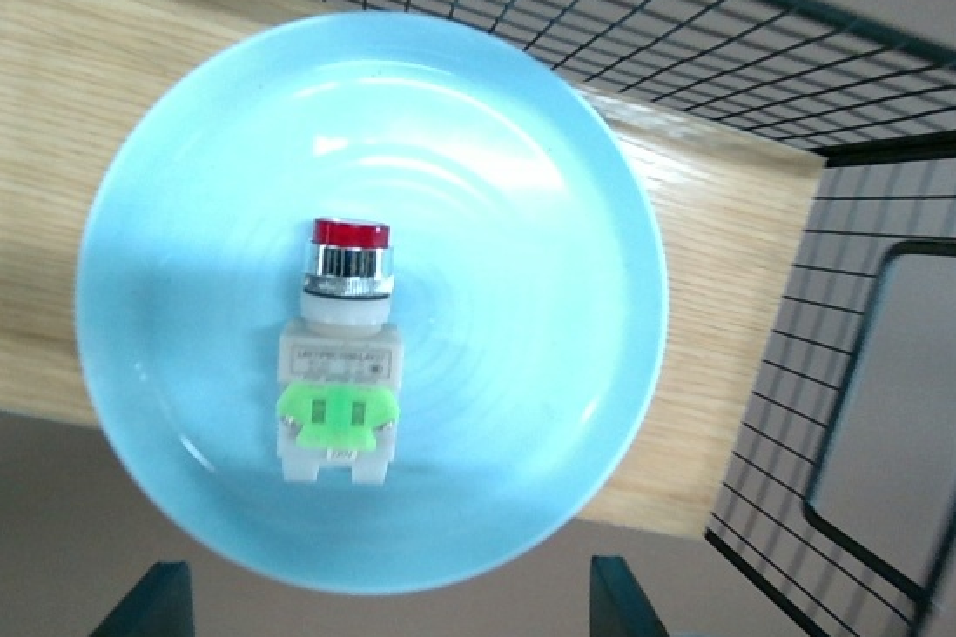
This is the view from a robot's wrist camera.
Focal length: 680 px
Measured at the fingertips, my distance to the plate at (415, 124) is 5.5 in.
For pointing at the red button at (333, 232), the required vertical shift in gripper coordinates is up.
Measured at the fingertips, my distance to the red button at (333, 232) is 3.9 in.
